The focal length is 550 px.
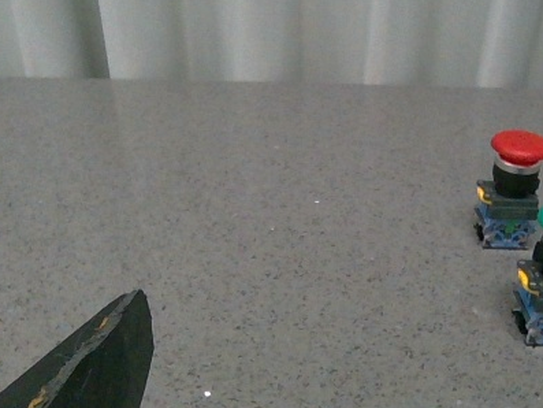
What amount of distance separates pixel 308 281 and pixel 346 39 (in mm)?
401

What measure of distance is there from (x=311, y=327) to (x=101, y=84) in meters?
0.50

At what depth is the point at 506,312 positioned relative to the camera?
0.32 m

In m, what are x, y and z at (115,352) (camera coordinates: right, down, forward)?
(-0.024, 0.023, 0.086)

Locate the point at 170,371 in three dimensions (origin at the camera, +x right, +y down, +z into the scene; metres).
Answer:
(-0.052, 0.086, 0.286)

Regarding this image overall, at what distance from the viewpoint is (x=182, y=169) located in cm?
48.5

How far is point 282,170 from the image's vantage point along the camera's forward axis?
478 mm

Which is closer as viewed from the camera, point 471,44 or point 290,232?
point 290,232

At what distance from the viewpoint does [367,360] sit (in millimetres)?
287

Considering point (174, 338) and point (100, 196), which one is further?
point (100, 196)

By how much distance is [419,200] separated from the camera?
42.9cm

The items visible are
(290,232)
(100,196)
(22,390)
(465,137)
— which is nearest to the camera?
(22,390)

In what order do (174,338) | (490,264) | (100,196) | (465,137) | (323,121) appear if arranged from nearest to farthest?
(174,338)
(490,264)
(100,196)
(465,137)
(323,121)

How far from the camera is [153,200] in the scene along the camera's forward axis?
1.439 ft

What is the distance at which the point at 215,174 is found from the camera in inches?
18.63

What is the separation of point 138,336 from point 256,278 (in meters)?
0.26

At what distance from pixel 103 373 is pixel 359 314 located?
0.824ft

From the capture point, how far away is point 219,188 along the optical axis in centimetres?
45.4

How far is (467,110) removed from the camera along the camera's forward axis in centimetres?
60.0

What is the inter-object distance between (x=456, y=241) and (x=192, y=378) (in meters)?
0.20

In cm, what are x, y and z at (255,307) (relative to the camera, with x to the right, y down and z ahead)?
(-0.9, 6.1, 32.6)

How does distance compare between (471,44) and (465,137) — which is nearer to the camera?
(465,137)

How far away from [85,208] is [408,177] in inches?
10.39
